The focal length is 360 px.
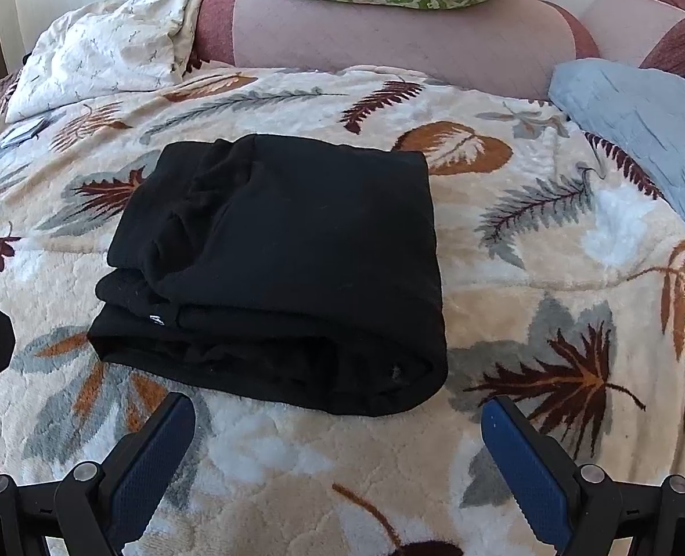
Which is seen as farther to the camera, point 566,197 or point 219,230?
point 566,197

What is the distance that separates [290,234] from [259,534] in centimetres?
13.8

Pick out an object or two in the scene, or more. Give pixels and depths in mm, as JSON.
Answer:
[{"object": "folded black pants", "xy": [284, 265], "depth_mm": 155}, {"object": "bed", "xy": [545, 254], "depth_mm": 252}]

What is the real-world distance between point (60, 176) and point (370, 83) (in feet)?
1.43

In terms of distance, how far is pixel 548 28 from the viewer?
0.46 metres

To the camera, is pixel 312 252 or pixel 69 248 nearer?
pixel 312 252

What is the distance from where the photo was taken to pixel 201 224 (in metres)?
0.18

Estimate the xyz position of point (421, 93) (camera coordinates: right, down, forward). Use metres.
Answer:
(0.114, -0.268, 0.461)

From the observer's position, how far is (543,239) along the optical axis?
269 millimetres

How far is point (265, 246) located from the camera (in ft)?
0.54

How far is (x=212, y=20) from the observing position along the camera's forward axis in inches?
19.45

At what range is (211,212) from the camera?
0.19 metres

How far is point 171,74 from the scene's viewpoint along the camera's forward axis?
1.498ft

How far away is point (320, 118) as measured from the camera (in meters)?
0.38

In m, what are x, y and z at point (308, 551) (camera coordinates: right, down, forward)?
(-0.014, 0.115, 0.117)

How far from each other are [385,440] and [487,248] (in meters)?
0.15

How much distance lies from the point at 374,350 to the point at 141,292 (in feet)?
0.38
